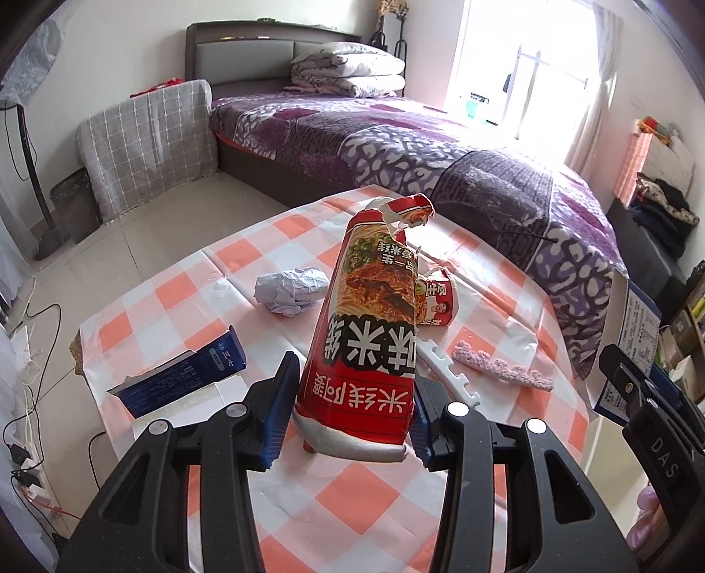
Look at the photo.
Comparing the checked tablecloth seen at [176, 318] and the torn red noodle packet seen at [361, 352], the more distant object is the checked tablecloth.
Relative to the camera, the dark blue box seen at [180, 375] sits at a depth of 9 in.
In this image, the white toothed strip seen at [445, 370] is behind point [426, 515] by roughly 4 in.
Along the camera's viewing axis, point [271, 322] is 12 in out.
